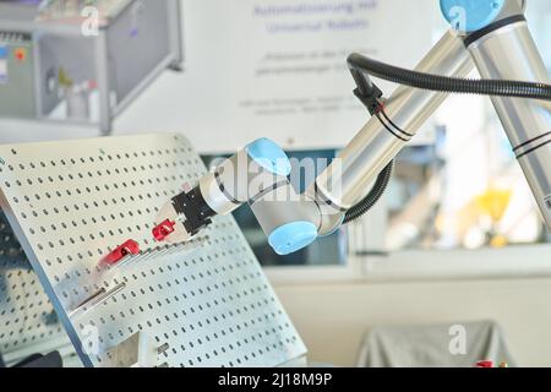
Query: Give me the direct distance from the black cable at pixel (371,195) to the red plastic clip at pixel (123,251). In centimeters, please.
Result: 46.3 centimeters
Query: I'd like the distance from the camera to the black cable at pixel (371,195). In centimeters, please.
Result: 180.7 centimeters
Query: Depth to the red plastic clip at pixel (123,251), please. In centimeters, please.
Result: 199.6 centimeters
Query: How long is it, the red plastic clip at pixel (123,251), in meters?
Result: 0.064 meters
